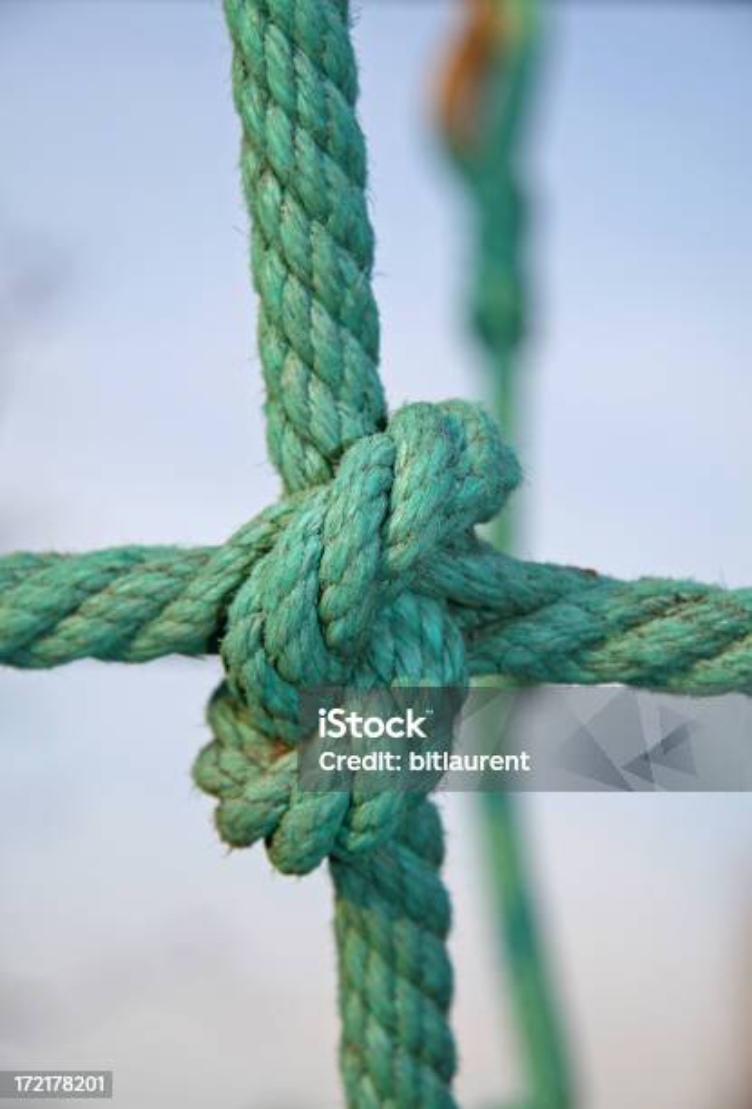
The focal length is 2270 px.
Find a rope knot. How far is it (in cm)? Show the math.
Location: (347, 622)
Edges: (245, 843), (455, 401)
Apparent size = sqrt((455 - 245)^2 + (843 - 401)^2) = 489 px
Physical size ≈ 6.3 cm
Distance from the camera = focal length * physical size / apparent size = 2270 * 6.3 / 489 = 29.2 cm
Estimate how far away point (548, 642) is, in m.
0.316
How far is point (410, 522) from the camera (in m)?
0.289
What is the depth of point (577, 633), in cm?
31.8
